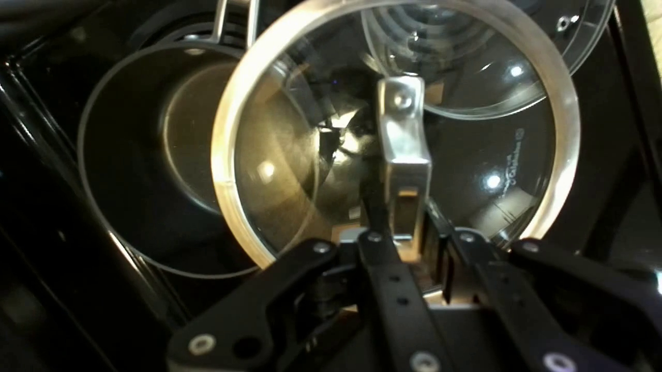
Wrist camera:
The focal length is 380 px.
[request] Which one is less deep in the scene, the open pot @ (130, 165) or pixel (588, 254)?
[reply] The open pot @ (130, 165)
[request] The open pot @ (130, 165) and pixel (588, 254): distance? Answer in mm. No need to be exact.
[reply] 464mm
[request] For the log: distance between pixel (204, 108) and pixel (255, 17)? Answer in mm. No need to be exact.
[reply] 139mm
